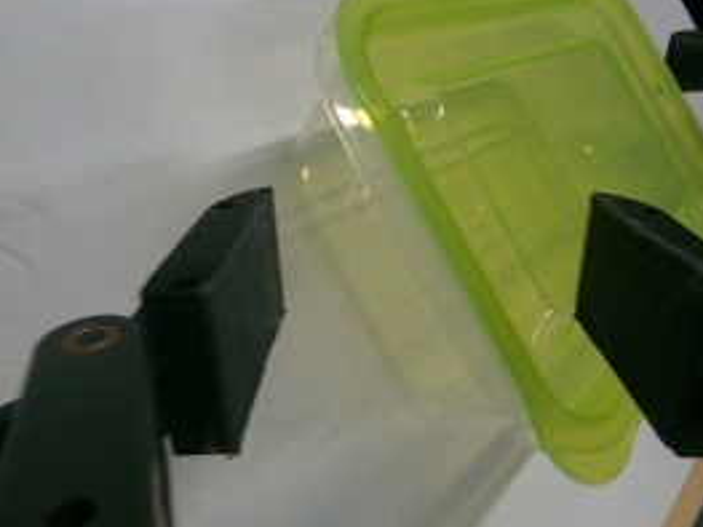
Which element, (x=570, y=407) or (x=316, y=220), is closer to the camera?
(x=570, y=407)

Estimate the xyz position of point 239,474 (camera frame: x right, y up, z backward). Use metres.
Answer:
(-0.023, -0.044, -0.123)

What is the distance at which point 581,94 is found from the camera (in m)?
0.173

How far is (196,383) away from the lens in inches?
3.11

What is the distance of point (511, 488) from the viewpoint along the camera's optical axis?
0.163 meters

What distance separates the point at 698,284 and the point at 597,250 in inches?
1.12

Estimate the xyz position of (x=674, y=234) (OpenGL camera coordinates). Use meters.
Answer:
(0.051, 0.005, -0.087)

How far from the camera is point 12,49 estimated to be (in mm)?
126

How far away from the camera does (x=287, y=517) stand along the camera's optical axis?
12.5cm

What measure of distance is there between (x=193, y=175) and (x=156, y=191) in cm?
1.0

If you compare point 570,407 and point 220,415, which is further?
point 570,407

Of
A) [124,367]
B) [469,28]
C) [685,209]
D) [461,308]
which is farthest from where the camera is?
[685,209]

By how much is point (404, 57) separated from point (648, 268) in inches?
3.04

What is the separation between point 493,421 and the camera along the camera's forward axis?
0.168 m

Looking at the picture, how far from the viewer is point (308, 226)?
0.506 ft

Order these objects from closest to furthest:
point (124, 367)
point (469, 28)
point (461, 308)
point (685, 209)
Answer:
point (124, 367) → point (461, 308) → point (469, 28) → point (685, 209)

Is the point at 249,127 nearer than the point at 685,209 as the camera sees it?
Yes

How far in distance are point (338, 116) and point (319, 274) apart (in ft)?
0.156

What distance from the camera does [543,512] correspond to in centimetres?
16.7

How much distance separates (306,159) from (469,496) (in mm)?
101

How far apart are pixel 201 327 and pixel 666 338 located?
0.065 metres

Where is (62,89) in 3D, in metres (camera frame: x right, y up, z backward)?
(-0.063, 0.038, -0.129)

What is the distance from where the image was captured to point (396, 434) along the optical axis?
0.148m
